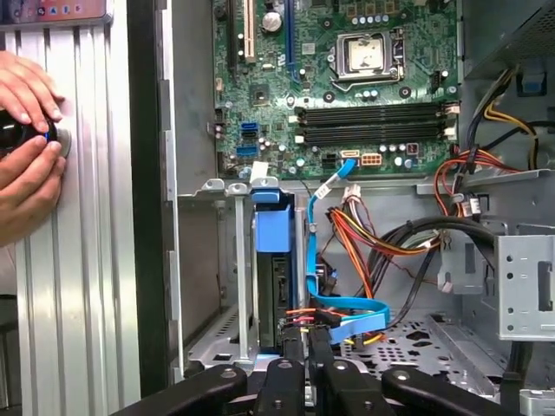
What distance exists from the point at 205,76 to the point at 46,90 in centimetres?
19.9

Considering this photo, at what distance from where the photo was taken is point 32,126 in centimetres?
38.2

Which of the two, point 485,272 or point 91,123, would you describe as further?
point 91,123

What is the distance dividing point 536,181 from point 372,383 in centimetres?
19.1

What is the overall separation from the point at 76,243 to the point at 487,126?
48.4 cm

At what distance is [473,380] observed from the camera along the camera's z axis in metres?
0.235

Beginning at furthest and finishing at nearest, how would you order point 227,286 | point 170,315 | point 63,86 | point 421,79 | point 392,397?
point 63,86 → point 227,286 → point 421,79 → point 170,315 → point 392,397

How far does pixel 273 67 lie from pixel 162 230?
23.1 cm

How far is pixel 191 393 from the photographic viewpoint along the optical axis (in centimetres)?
9.8

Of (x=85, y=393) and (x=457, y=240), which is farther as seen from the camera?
(x=85, y=393)

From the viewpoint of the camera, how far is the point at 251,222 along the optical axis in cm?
23.6

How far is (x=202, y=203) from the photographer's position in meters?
0.339

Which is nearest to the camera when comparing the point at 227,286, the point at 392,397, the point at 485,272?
the point at 392,397

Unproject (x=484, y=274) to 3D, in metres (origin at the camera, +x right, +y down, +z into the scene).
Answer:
(0.182, 0.055, 0.298)

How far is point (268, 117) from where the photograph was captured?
0.366m

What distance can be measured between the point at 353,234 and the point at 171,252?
15.4 centimetres

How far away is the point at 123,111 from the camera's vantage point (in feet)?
1.339

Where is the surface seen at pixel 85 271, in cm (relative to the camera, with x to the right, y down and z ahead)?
(-23.6, 7.3, 41.9)

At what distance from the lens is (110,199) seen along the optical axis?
0.413 metres

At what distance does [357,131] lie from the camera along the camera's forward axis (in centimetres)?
34.8

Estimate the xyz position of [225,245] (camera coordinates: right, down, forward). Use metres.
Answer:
(-0.059, 0.038, 0.389)

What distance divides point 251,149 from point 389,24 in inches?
7.46

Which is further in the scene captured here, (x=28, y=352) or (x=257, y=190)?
(x=28, y=352)
